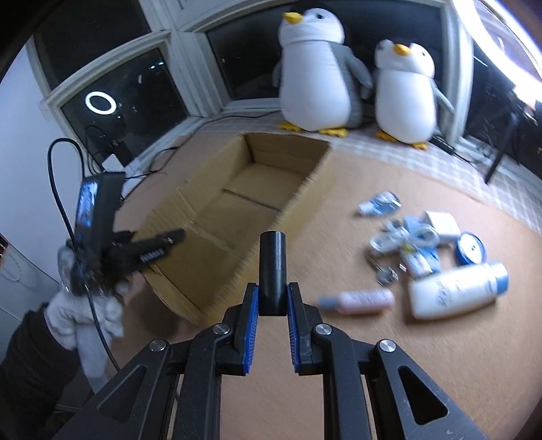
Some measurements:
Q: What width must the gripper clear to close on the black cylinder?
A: 1.6 centimetres
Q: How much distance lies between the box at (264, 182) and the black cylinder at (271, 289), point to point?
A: 23.3 centimetres
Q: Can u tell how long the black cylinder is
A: 5.1 centimetres
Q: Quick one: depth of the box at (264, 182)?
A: 32.0 centimetres
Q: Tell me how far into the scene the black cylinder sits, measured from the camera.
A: 11.6 centimetres
